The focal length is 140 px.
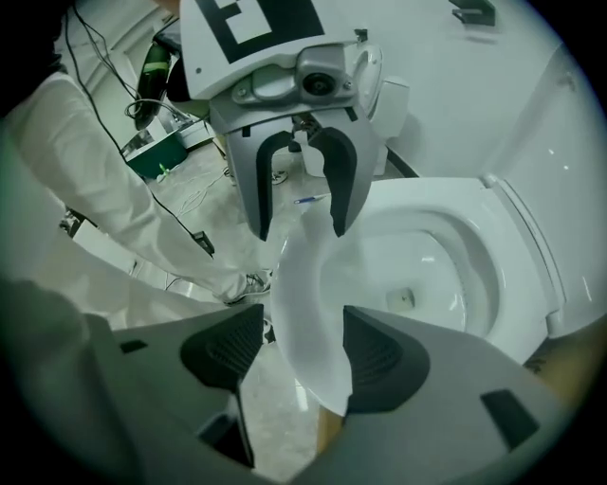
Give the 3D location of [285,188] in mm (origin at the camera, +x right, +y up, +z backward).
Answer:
(-111, 341, -922)

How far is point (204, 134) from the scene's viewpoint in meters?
1.704

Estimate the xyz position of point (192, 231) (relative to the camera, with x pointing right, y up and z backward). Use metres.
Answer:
(-0.750, 0.050, -0.834)

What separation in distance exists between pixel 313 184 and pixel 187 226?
939 mm

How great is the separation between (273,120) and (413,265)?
0.428 m

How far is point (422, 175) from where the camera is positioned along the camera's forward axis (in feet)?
2.349

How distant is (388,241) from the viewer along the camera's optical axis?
0.297 meters

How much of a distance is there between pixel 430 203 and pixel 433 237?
9.7cm

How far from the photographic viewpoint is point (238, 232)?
773 millimetres

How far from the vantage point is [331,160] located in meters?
0.123

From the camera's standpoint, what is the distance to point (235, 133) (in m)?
0.079

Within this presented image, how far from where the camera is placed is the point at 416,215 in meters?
0.239

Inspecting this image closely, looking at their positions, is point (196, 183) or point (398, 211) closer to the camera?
point (398, 211)

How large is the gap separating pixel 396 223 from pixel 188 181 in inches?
72.63

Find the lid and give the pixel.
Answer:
[575, 208]

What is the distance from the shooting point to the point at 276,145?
94 mm

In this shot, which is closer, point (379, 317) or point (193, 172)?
point (379, 317)

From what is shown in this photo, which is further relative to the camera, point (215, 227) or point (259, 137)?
point (215, 227)
